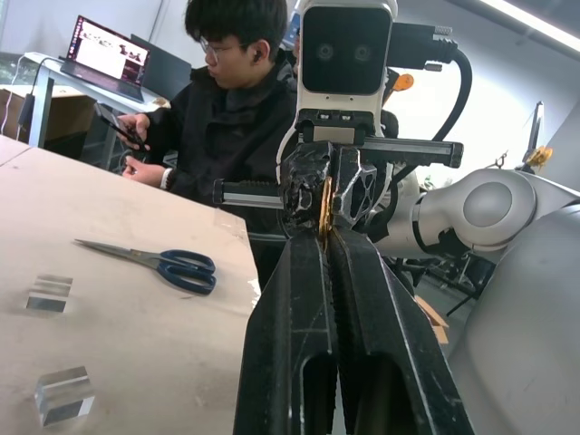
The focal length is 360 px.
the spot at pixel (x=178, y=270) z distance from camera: 17.4 inches
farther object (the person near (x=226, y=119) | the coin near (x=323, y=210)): The person
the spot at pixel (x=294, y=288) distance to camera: 2.6 inches
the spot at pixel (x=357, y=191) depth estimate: 5.2 inches
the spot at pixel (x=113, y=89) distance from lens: 54.3 inches
